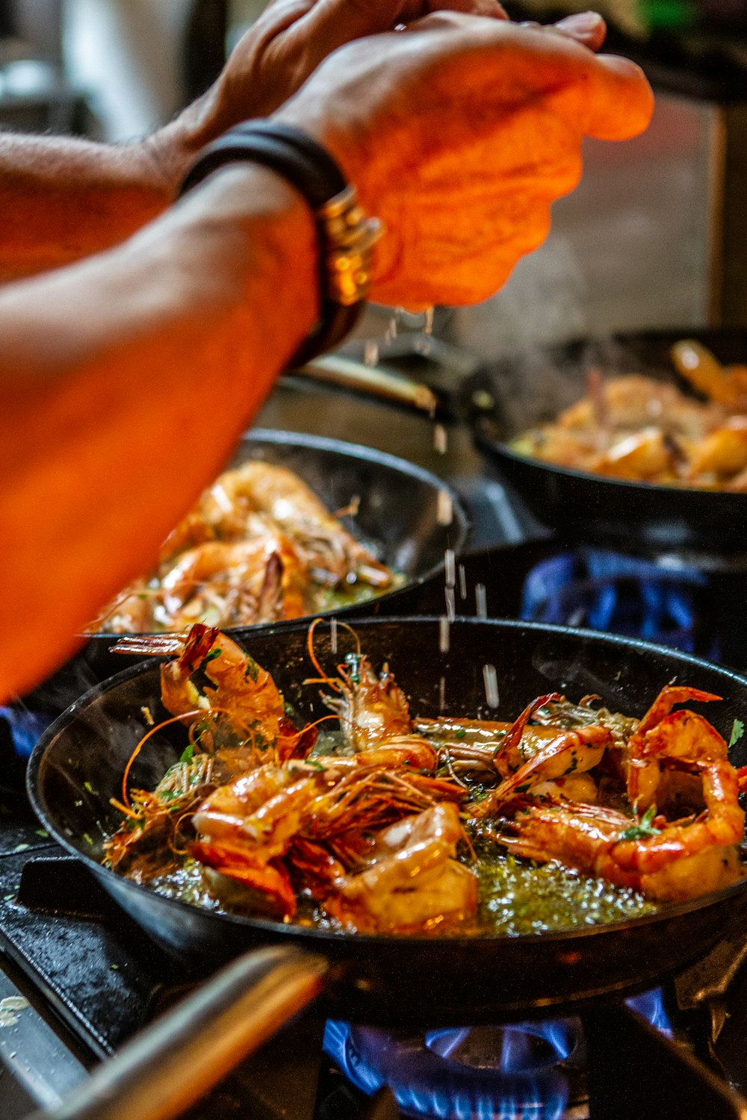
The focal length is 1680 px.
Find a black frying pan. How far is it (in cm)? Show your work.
Pixel: (373, 522)
Endpoints: (87, 643), (450, 488)
Size in the image = sqrt((450 - 87)^2 + (643 - 488)^2) = 395 px
Physical size ≈ 22.1 cm
Distance from the camera = focal length * physical size / size in the image = 1680 * 22.1 / 395 = 94.0 cm
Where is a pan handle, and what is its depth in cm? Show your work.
Pixel: (370, 382)
Endpoints: (289, 371), (439, 402)
Size in the image = sqrt((439 - 289)^2 + (402 - 371)^2) = 153 px
Physical size ≈ 9.3 cm
Distance from the camera = focal length * physical size / size in the image = 1680 * 9.3 / 153 = 102.1 cm
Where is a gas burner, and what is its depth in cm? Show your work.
Pixel: (617, 596)
Endpoints: (525, 580), (700, 611)
Size in the image = sqrt((700 - 525)^2 + (611 - 580)^2) = 178 px
Physical size ≈ 9.3 cm
Distance from the camera = focal length * physical size / size in the image = 1680 * 9.3 / 178 = 87.8 cm
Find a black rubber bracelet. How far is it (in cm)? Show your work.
Pixel: (309, 184)
Endpoints: (253, 121), (343, 336)
Size in the image = sqrt((343 - 253)^2 + (336 - 121)^2) = 233 px
Physical size ≈ 7.5 cm
Distance from the camera = focal length * physical size / size in the image = 1680 * 7.5 / 233 = 54.1 cm
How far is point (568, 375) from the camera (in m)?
1.152
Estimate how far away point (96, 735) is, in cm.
64.7
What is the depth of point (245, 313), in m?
0.508
